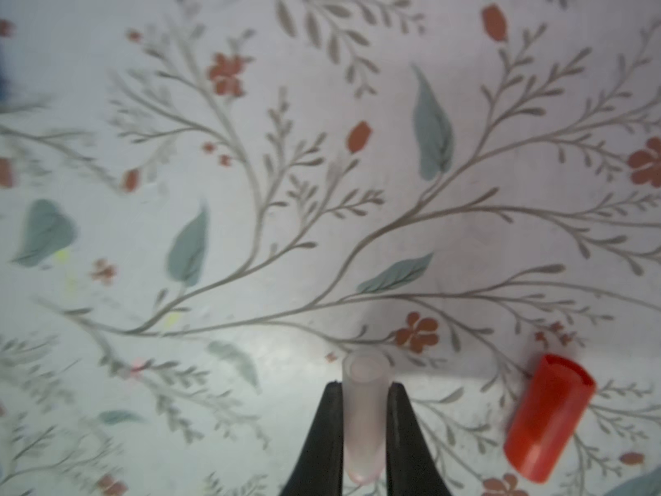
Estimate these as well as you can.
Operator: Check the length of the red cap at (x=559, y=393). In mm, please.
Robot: 41
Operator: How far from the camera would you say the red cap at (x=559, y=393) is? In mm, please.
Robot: 89
